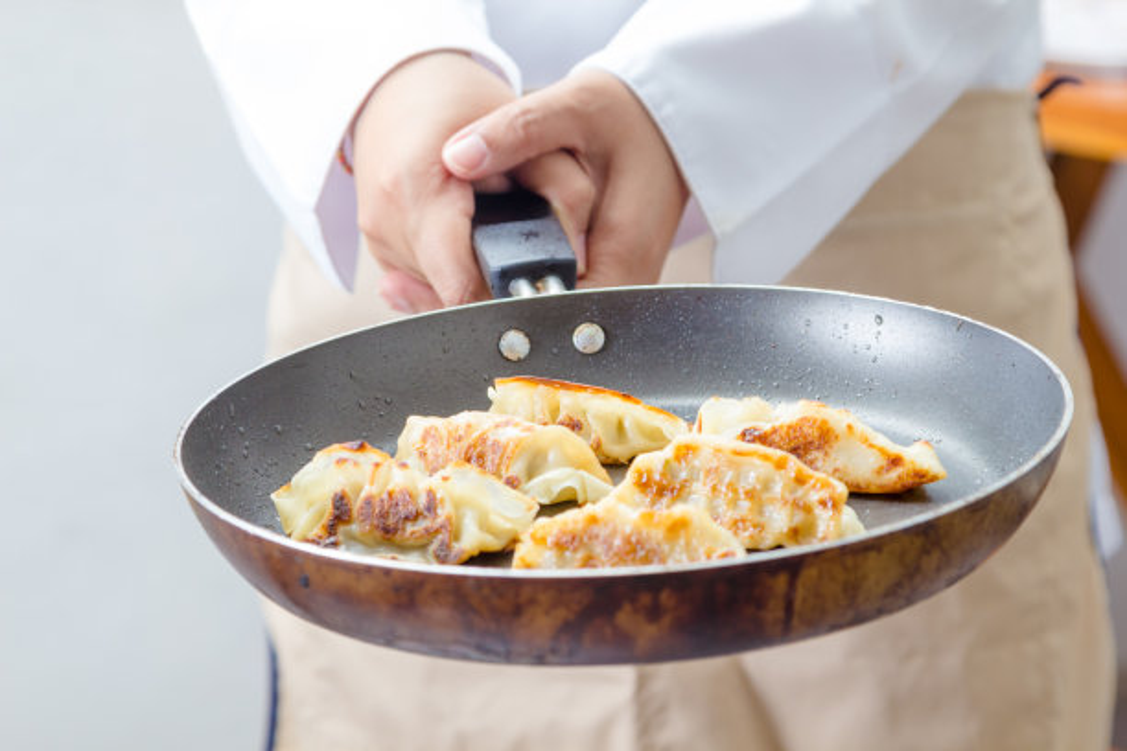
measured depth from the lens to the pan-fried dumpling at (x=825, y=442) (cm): 53
